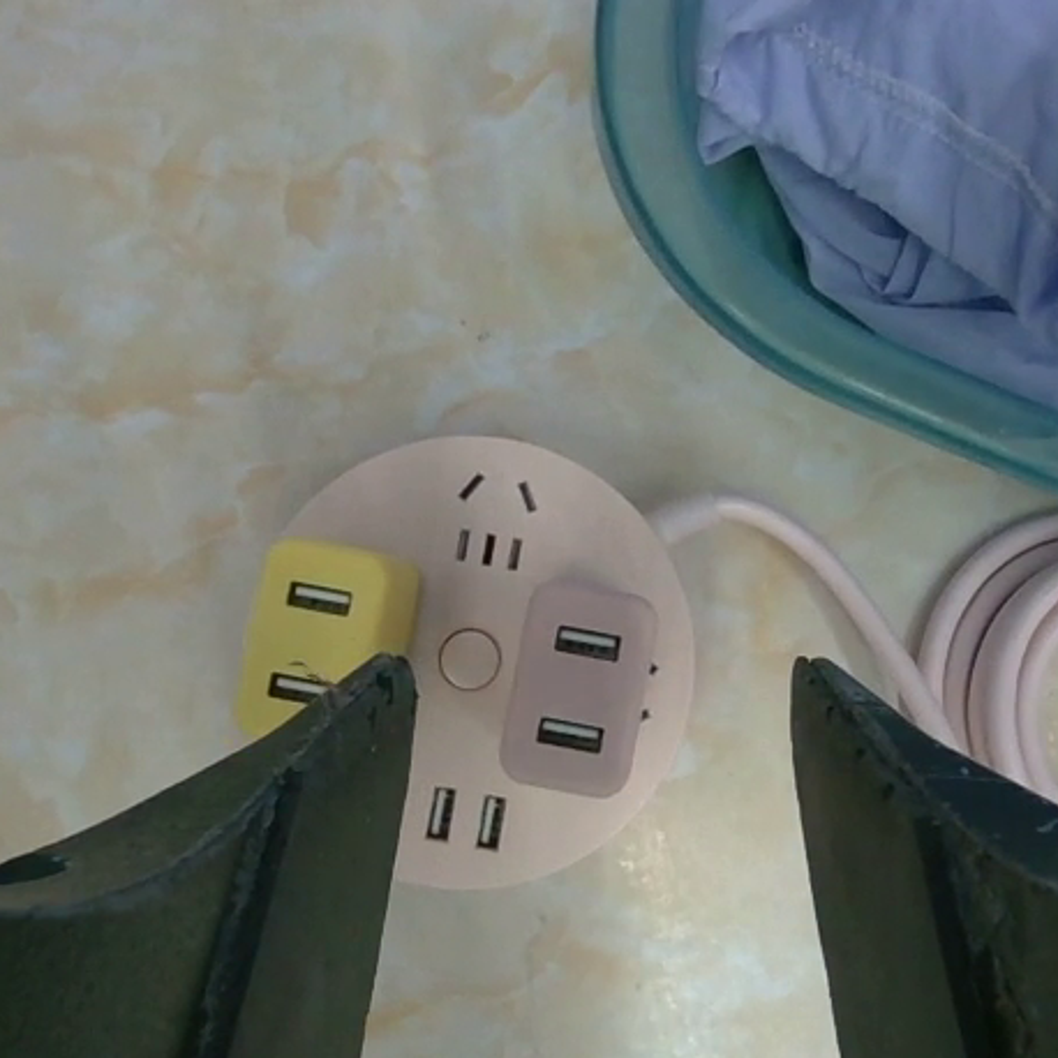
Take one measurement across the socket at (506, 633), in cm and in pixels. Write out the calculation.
Physical size ~ 10.4 cm
Edges: (444, 440), (580, 857)
Apparent size = sqrt((580 - 444)**2 + (857 - 440)**2) = 439 px
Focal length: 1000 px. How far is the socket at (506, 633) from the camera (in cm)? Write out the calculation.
Distance = focal length * physical size / apparent size = 1000 * 10.4 / 439 = 23.7 cm
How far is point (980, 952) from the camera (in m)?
0.077
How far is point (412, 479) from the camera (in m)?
0.240
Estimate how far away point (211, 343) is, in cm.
27.1
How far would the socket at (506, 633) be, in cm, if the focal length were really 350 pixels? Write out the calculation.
Distance = focal length * physical size / apparent size = 350 * 10.4 / 439 = 8.3 cm
